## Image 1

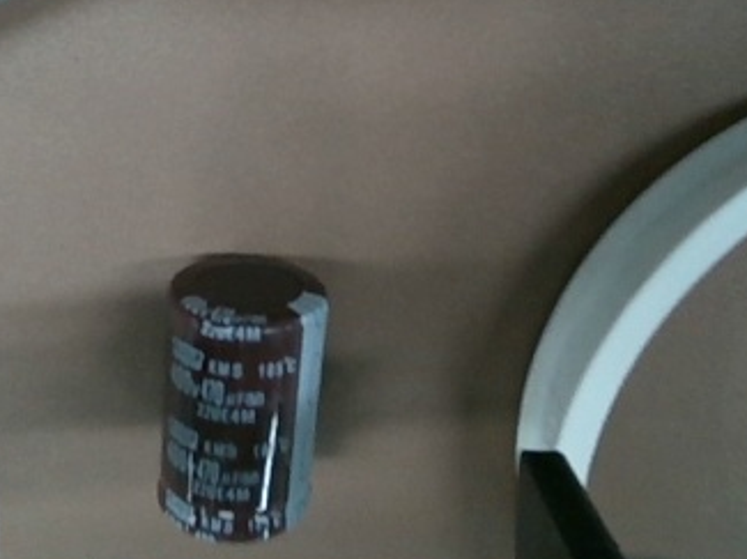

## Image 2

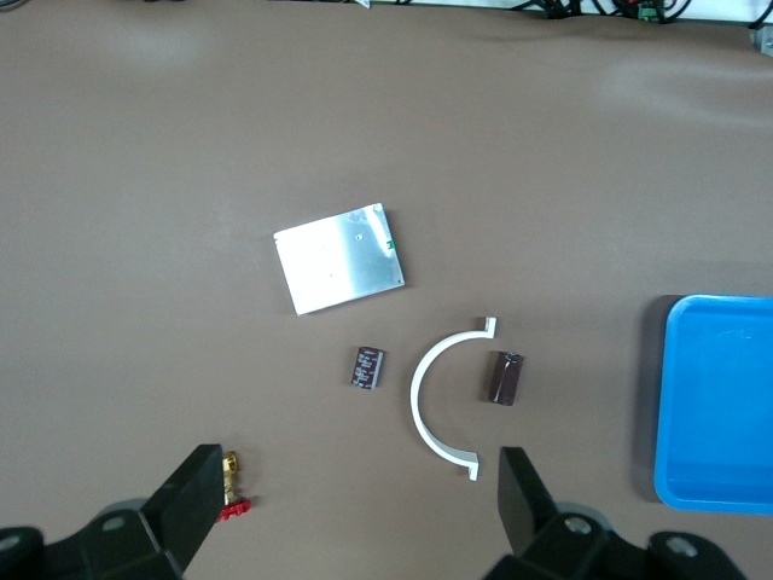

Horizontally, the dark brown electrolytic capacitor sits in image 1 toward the left.
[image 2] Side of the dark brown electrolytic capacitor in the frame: right.
